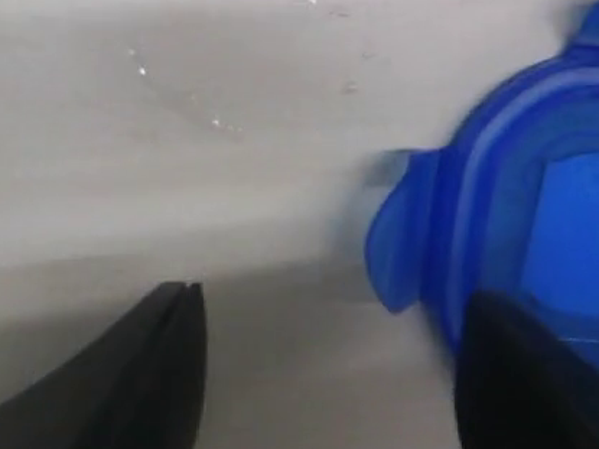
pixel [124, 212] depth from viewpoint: 14.7 centimetres
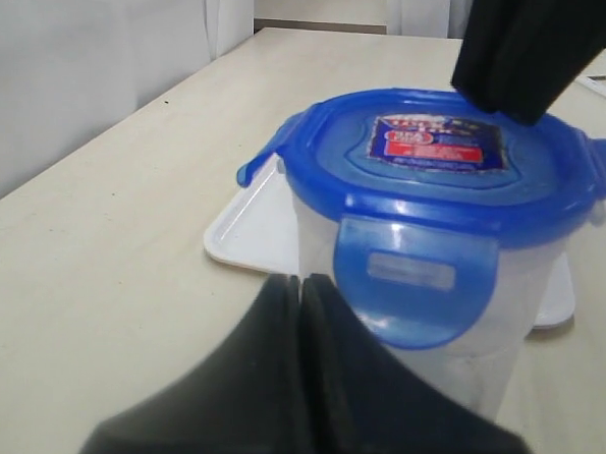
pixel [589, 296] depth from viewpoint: 33.3 centimetres
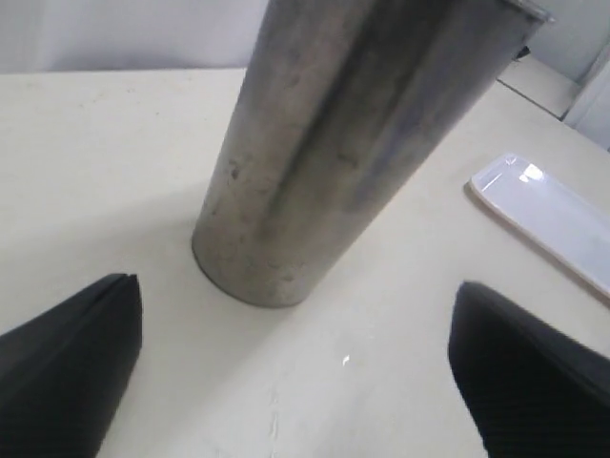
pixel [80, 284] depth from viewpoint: 17.0 centimetres
